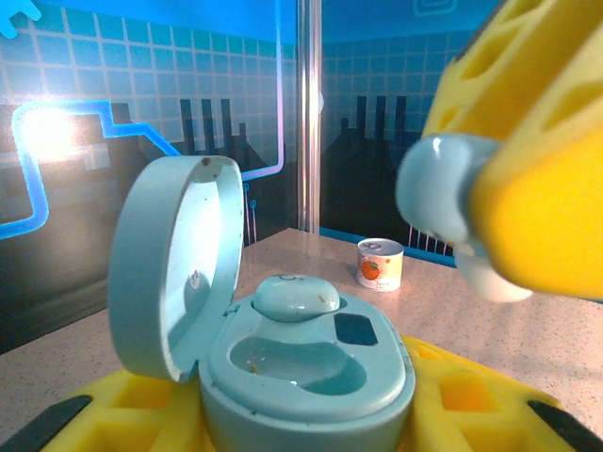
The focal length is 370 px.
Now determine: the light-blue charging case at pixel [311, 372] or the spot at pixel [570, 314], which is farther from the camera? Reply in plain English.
Comparing how far the light-blue charging case at pixel [311, 372] and the spot at pixel [570, 314] are from the camera, the farther is the spot at pixel [570, 314].
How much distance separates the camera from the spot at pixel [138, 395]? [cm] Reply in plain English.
The depth of the spot at pixel [138, 395] is 6.4 cm.
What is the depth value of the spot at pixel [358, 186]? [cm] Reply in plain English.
The spot at pixel [358, 186] appears at a camera distance of 82.3 cm.
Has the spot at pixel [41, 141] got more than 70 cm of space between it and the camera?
No.
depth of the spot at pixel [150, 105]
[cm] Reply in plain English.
The spot at pixel [150, 105] appears at a camera distance of 54.7 cm.
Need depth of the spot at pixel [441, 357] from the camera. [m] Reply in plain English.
From the viewpoint of this photo, the spot at pixel [441, 357] is 0.075 m away.
